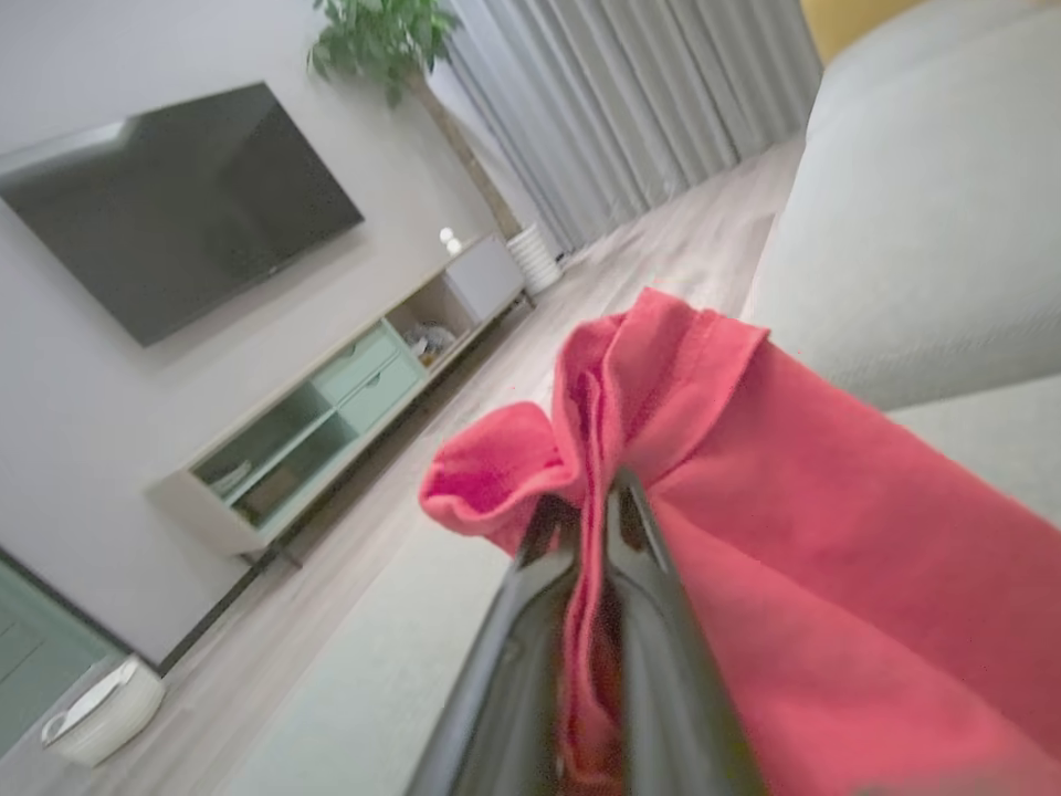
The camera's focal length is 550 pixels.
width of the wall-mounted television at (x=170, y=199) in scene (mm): 736
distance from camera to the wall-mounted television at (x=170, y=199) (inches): 78.4
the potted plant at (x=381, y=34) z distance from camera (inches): 107.8
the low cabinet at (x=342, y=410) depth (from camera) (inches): 83.2
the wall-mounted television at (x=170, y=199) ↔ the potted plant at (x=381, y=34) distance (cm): 148.8
